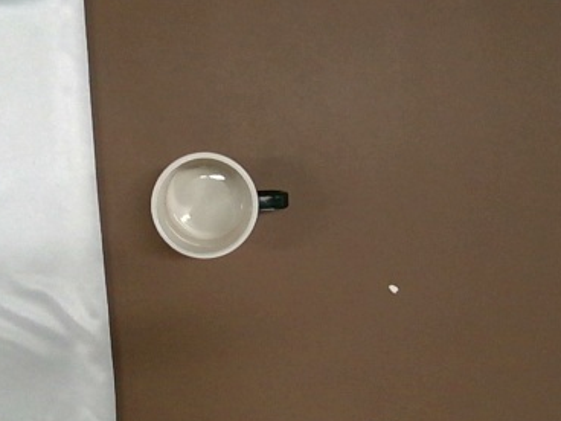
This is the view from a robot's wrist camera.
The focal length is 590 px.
What distance is pixel (404, 23) from the camera at? (in millimeters)
around 611 millimeters
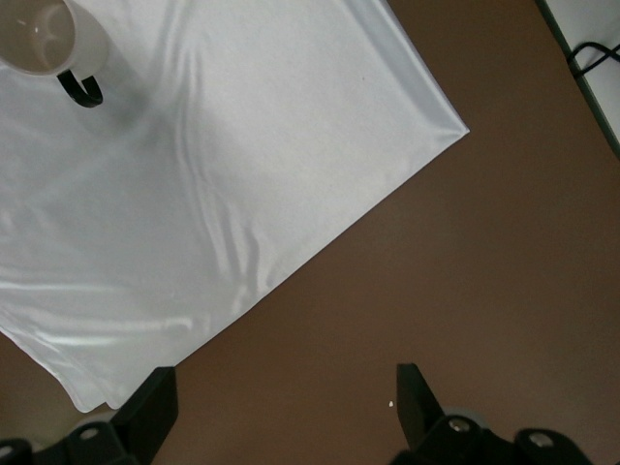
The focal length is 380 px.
What distance is pixel (32, 251) from the camera at? (in millimeters)
around 510 millimeters
